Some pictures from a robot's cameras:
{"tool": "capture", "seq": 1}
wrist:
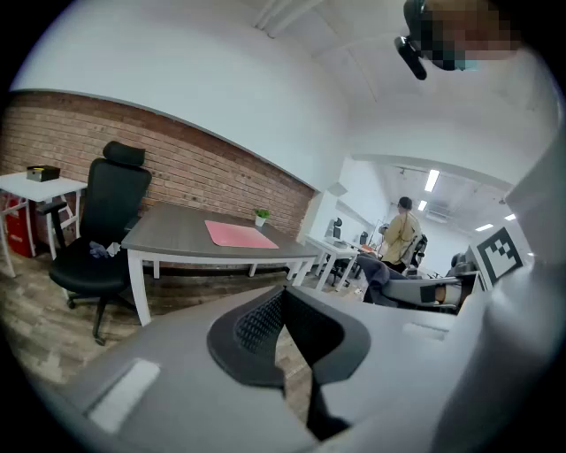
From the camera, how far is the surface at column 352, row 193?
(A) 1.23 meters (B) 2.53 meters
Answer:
B
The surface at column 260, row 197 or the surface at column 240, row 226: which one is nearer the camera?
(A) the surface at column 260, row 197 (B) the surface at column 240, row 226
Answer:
B
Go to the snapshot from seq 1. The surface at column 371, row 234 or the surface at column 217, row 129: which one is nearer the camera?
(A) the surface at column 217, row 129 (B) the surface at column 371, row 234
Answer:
A
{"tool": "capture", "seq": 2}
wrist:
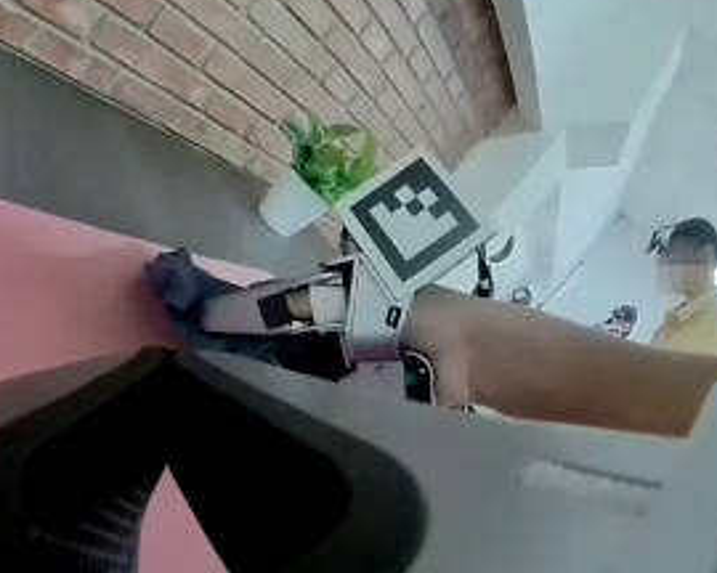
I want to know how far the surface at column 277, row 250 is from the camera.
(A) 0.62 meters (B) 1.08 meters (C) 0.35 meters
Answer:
A
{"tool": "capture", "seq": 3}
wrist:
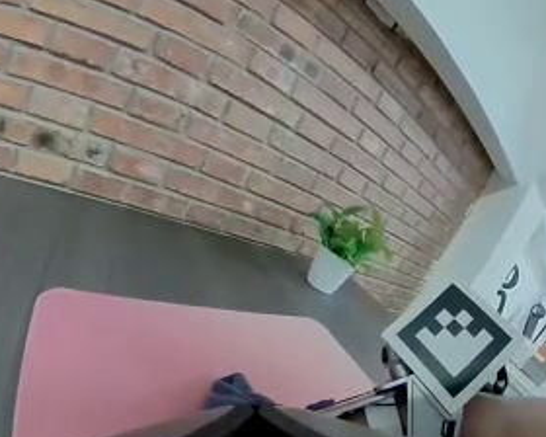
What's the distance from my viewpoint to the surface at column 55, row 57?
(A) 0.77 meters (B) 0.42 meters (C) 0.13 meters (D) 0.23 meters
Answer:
B
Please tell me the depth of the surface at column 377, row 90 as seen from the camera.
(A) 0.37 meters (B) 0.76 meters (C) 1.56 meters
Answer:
B
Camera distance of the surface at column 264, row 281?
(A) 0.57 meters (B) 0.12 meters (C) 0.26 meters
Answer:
A
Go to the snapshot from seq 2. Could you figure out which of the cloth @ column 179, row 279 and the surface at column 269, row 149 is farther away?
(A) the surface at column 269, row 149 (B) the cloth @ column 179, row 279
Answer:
A
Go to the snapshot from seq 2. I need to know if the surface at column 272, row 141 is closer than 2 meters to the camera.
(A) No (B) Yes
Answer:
B
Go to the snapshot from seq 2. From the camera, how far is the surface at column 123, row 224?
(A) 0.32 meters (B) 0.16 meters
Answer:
A
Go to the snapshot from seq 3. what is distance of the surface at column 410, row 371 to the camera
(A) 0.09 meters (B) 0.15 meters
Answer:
B
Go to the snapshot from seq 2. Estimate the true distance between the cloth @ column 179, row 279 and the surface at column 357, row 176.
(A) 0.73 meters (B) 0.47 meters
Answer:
B
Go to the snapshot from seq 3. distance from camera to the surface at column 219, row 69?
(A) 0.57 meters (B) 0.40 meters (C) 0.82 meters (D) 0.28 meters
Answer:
A
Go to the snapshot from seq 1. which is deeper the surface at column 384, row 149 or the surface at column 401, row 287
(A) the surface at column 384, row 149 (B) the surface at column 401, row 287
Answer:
A
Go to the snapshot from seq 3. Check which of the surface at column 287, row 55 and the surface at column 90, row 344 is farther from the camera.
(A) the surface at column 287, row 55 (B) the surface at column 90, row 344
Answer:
A
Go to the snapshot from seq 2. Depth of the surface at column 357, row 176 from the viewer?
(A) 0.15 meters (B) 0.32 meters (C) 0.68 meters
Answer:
C
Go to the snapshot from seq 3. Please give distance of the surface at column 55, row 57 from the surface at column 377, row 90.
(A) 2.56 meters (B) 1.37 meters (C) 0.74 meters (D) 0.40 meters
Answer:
C
